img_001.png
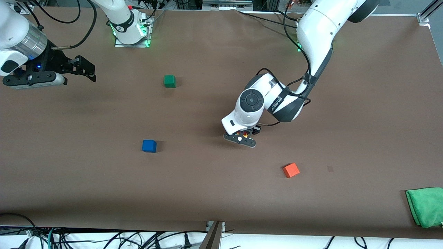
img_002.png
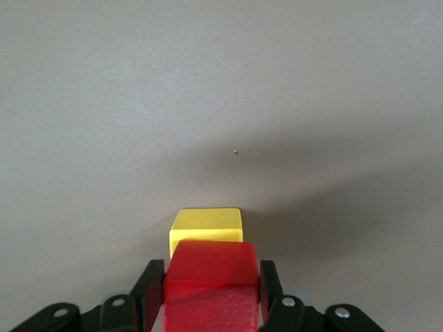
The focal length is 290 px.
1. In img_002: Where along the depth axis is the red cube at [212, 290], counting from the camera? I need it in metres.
0.145 m
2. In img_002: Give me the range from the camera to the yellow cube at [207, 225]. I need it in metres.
0.204 m
